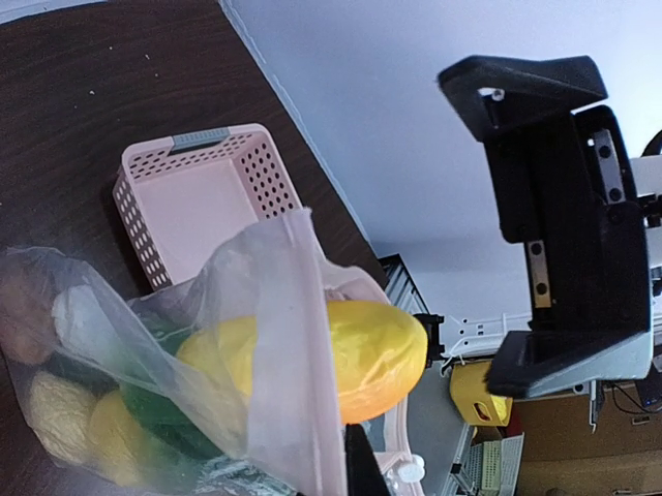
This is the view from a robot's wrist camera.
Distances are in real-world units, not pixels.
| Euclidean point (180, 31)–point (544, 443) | 2476 mm |
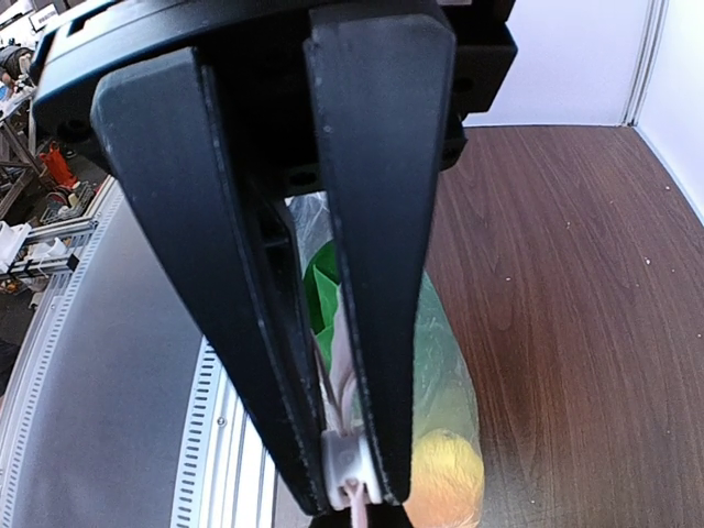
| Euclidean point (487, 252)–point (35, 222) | 3142 mm |
